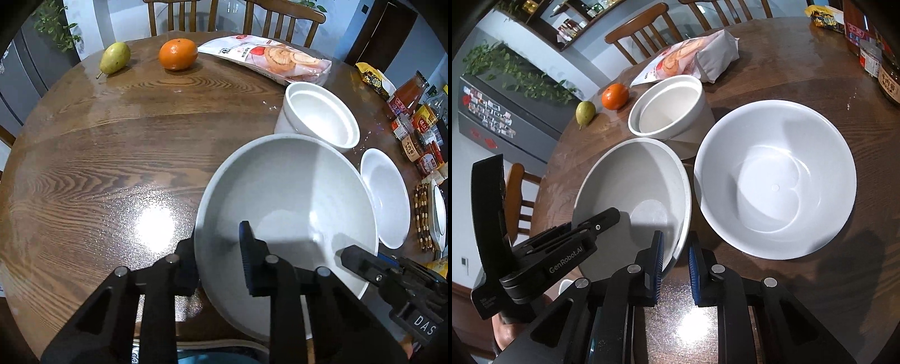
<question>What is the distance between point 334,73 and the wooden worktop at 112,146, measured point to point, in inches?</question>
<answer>19.5 inches</answer>
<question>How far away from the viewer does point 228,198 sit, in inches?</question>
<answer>4.5 inches</answer>
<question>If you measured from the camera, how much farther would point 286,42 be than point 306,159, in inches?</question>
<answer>8.5 inches</answer>
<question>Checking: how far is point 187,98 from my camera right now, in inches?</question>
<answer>7.9 inches</answer>
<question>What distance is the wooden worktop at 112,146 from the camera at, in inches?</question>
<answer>6.5 inches</answer>
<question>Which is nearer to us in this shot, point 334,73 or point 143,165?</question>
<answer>point 143,165</answer>
